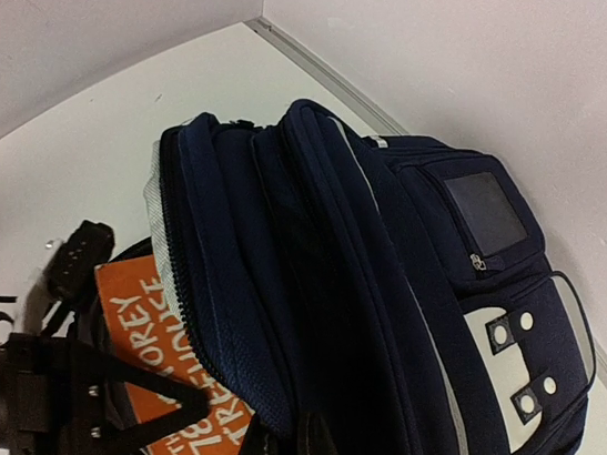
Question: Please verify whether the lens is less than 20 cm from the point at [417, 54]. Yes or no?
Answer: No

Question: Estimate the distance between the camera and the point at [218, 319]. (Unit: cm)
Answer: 8.5 cm

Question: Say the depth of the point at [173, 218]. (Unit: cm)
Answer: 9.7 cm

